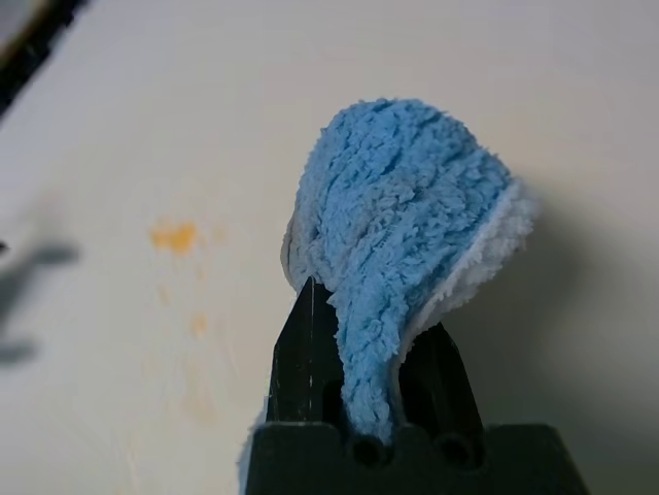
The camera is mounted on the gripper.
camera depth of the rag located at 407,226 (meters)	0.08
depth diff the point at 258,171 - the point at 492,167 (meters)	0.20
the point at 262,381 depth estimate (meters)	0.21
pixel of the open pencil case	Can't see any open pencil case
